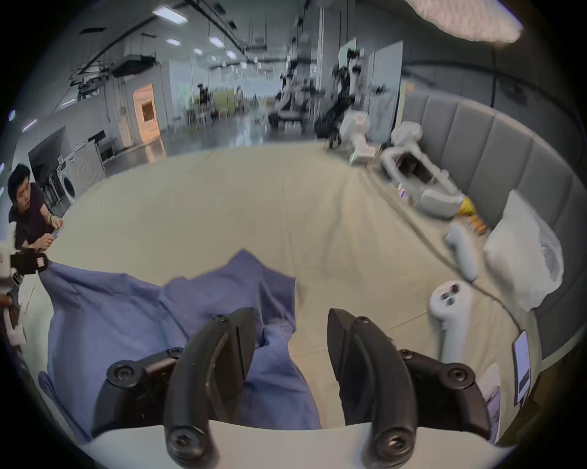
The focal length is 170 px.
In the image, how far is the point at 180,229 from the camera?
0.285 m

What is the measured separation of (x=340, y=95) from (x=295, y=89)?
61.73 inches

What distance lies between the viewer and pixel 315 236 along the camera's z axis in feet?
0.906

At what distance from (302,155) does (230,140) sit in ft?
9.377

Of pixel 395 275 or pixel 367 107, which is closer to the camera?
pixel 395 275

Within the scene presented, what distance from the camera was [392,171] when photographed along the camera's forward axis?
1.310 ft

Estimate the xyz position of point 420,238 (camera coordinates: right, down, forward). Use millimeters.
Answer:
(242, 7, 276)

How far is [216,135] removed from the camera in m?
3.160

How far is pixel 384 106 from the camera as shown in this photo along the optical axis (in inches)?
71.74

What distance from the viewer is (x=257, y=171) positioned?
0.456 metres

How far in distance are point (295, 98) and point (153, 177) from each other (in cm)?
373.2

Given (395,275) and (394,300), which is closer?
(394,300)

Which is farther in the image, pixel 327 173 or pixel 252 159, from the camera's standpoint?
pixel 252 159

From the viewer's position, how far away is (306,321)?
18.1 cm

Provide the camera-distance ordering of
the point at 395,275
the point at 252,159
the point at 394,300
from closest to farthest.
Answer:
the point at 394,300, the point at 395,275, the point at 252,159

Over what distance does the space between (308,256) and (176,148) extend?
3.981 meters

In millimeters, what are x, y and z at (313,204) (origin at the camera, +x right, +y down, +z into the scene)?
(39, -60, 340)

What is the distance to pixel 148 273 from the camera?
0.211 m

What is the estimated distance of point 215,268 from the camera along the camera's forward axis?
0.227 m

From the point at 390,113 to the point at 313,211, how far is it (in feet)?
8.198

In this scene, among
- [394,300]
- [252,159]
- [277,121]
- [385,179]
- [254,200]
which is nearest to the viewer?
[394,300]

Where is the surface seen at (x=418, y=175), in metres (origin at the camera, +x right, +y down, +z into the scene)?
(0.407, -0.194, 0.451)

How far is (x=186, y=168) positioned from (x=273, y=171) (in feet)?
1.121
